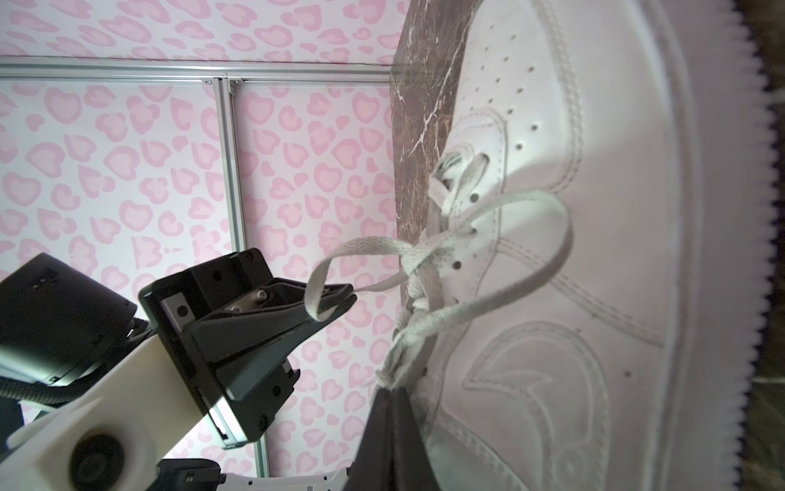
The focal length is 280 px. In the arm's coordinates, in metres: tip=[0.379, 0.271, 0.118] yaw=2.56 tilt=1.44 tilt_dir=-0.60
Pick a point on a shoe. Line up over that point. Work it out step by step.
Shoe: at (521, 360)
Going straight down, the gripper lands at: (427, 398)
Gap right in the image ≈ 0.007 m
Gap up in the image ≈ 0.020 m
Image right, in the arm's axes = (cos(yaw), sin(yaw)) = (cos(2.56), sin(2.56)) = (-0.836, 0.549)
Image up, in the arm's axes = (-sin(yaw), cos(yaw)) = (-0.549, -0.836)
Move = gap right · image right + gap up · image up = 0.007 · (-0.836, 0.549) + 0.020 · (-0.549, -0.836) = (-0.017, -0.013) m
Target = tip + move = (0.379, 0.271) + (-0.017, -0.013) = (0.362, 0.258) m
Distance to move = √((-0.017)² + (-0.013)²) = 0.021 m
Lined up to begin with (within 0.02 m)? 0.021 ≥ 0.02, so no
